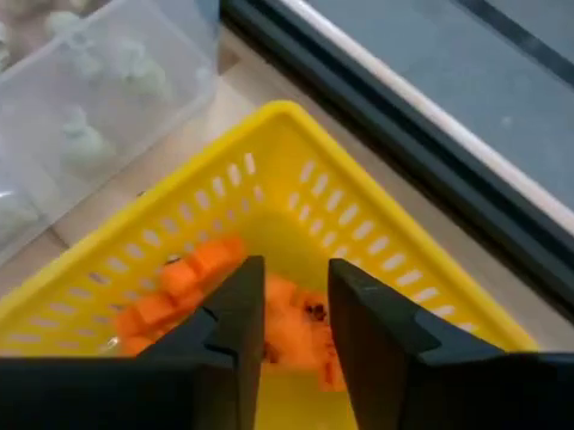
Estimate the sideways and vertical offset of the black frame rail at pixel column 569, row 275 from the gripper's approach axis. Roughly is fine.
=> Right 11 cm; down 2 cm.
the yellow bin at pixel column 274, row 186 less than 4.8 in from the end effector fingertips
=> Yes.
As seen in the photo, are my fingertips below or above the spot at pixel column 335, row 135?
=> Below.
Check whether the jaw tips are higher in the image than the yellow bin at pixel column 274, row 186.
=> No.
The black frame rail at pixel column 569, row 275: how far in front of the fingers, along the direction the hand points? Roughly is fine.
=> 4 cm.
